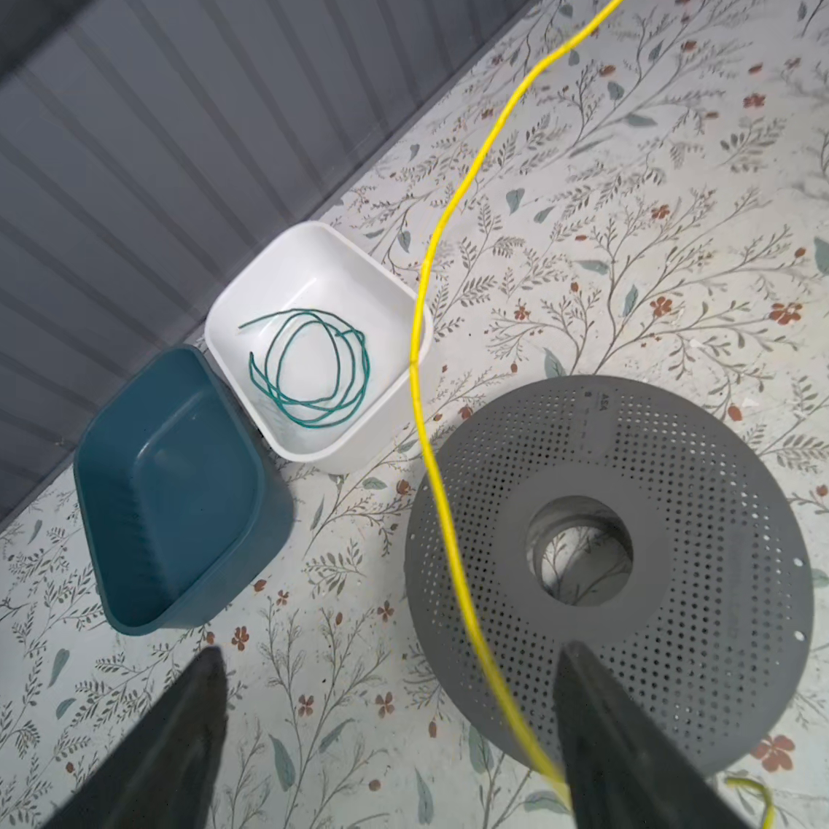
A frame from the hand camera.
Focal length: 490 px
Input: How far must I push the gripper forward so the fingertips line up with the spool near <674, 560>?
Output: 0.121 m.
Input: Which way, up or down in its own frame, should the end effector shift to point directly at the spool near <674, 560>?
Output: Down.
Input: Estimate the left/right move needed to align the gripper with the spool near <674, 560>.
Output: 0.144 m right.
